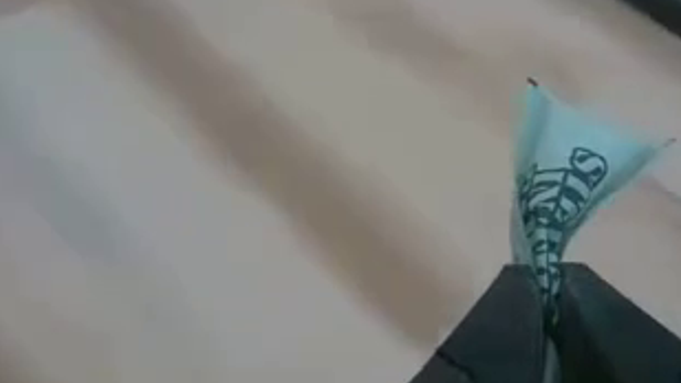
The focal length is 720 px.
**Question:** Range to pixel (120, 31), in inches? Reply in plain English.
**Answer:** I'd estimate 13.4 inches.

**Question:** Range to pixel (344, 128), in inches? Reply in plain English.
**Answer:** I'd estimate 12.0 inches.

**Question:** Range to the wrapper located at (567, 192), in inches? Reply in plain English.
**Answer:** I'd estimate 5.2 inches.

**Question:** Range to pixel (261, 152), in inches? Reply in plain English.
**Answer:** I'd estimate 11.6 inches.

